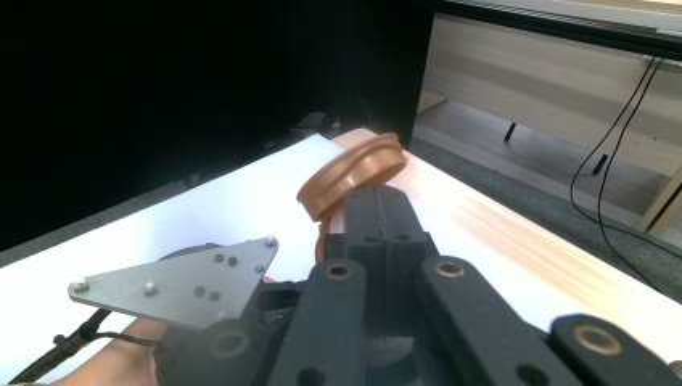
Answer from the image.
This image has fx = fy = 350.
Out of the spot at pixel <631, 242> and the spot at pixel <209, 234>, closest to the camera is the spot at pixel <209, 234>.
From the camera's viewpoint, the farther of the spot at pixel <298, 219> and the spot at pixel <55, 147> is the spot at pixel <55, 147>.
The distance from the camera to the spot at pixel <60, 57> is 79 centimetres.
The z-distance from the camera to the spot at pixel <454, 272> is 7 centimetres.
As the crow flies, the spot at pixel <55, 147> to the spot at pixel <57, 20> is 31 centimetres.
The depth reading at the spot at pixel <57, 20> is 76 centimetres.
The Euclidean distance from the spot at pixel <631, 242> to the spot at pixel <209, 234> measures 152 centimetres.
